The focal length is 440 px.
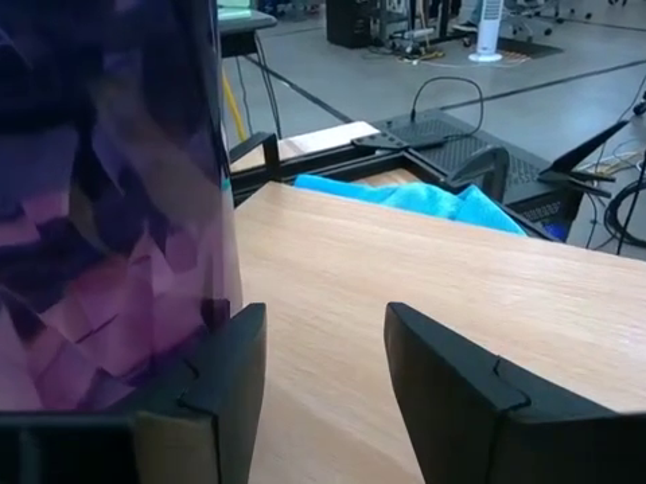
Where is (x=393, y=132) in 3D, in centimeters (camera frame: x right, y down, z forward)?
(17.8, -28.0, 113.4)

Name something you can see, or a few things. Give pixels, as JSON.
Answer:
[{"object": "tumbler", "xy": [51, 200]}]

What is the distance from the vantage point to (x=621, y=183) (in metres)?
2.068

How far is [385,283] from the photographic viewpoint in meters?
0.202

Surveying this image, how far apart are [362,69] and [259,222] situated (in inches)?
147.70

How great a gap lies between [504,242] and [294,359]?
12.6 centimetres

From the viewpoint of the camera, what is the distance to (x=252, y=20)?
0.817m

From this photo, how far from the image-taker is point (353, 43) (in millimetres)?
4210

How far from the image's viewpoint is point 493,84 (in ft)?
10.515

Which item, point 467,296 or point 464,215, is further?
point 464,215

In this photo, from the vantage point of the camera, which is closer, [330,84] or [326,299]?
[326,299]

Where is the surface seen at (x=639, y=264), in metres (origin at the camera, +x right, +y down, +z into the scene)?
(0.144, 0.010, 0.208)

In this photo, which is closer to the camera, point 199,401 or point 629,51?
point 199,401

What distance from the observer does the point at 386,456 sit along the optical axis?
134 millimetres

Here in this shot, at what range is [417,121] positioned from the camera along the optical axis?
119.1 centimetres

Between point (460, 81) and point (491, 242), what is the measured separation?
11.450 ft

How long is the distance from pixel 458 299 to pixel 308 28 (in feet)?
17.120

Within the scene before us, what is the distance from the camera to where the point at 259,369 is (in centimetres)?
9.0
